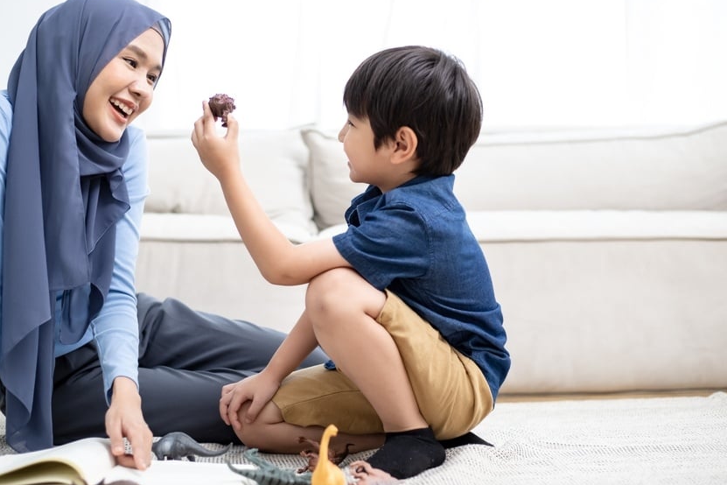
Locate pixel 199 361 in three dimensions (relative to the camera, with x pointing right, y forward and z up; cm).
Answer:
(-31, 149, -23)

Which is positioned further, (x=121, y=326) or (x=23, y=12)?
(x=23, y=12)

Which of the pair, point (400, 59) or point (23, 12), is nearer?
point (400, 59)

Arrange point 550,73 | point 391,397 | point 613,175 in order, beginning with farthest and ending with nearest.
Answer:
point 550,73 → point 613,175 → point 391,397

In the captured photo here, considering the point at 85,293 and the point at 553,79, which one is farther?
the point at 553,79

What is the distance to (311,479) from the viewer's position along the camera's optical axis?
3.34 feet

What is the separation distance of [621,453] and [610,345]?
654 mm

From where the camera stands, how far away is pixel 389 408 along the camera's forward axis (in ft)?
3.73

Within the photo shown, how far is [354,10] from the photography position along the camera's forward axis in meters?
3.09

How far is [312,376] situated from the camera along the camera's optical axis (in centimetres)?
127

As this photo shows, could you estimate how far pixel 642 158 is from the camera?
2.34 metres

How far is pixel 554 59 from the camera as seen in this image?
10.3ft

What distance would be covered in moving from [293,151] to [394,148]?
1248mm

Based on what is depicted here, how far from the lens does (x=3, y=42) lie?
10.3 feet

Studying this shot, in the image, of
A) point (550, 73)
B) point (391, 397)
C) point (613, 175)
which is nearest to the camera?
point (391, 397)

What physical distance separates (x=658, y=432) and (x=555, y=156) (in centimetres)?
112

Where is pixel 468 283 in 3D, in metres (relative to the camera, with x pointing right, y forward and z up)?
(0.16, 1.18, -0.06)

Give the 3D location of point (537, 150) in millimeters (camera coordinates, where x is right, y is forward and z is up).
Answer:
(524, 2375, 278)

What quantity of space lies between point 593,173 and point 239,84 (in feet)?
4.86

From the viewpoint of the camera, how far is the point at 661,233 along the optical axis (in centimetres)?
193

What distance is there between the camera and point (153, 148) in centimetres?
238

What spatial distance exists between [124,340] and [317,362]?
16.7 inches

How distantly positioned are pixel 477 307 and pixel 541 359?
725 mm
